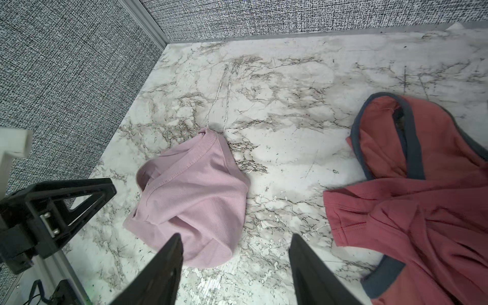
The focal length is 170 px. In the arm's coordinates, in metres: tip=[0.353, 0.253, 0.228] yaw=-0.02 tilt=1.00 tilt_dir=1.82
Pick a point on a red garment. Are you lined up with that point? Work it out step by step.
Red garment: pixel (409, 211)
Where the gripper would land if lowered vertically: (287, 241)
Offset right in the image ≈ 0.139 m
Offset up in the image ≈ 0.025 m
Image right, in the arm's axes = (cos(yaw), sin(yaw)) = (cos(-0.02), sin(-0.02)) = (1.000, -0.020)
Image up, in the arm's axes = (-sin(yaw), cos(yaw)) = (0.020, 1.000)
Move = offset right × image right + offset up × image up = 0.139 × (1.000, -0.020) + 0.025 × (0.020, 1.000) = (0.140, 0.022) m
Goal = tip + move = (0.353, 0.253) + (0.140, 0.022) = (0.493, 0.275) m
Length of the move = √(0.140² + 0.022²) = 0.142 m
Lined up (within 0.02 m)? 0.142 ≥ 0.02, so no
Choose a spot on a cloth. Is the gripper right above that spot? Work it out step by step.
Cloth: pixel (195, 195)
Where the gripper would land if lowered vertically: (287, 241)
Offset right in the image ≈ -0.137 m
Offset up in the image ≈ 0.068 m
Image right, in the arm's axes = (cos(yaw), sin(yaw)) = (cos(-0.02), sin(-0.02)) = (1.000, -0.020)
Image up, in the arm's axes = (-sin(yaw), cos(yaw)) = (0.020, 1.000)
Move = offset right × image right + offset up × image up = -0.137 × (1.000, -0.020) + 0.068 × (0.020, 1.000) = (-0.136, 0.071) m
Goal = tip + move = (0.353, 0.253) + (-0.136, 0.071) = (0.217, 0.324) m
Length of the move = √((-0.136)² + 0.071²) = 0.153 m
Lined up (within 0.02 m)? 0.153 ≥ 0.02, so no
